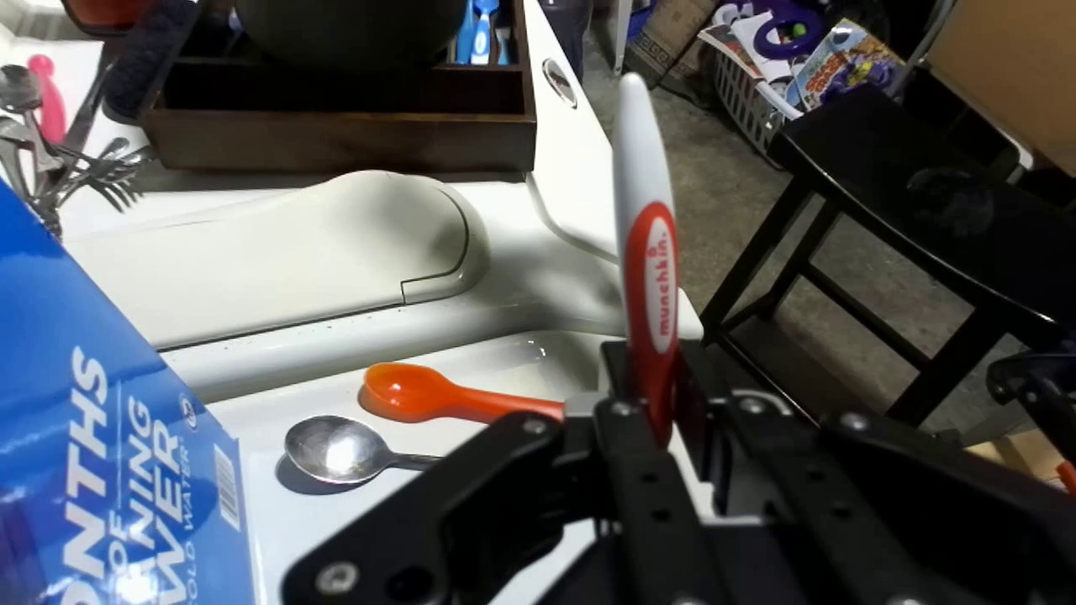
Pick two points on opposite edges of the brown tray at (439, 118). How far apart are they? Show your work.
Physical size ≈ 28.8 cm
Edge pixels: (155, 86), (531, 86)
Apparent size = 531 − 155 = 376 px
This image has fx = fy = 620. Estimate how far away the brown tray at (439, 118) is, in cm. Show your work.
Distance from the camera = focal length × physical size ÷ apparent size = 620 × 28.8 ÷ 376 = 47.5 cm
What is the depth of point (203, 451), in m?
0.298
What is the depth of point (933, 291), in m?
1.626
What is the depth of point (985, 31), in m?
1.428
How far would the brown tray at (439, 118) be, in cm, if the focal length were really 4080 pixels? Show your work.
Distance from the camera = focal length × physical size ÷ apparent size = 4080 × 28.8 ÷ 376 = 312.5 cm
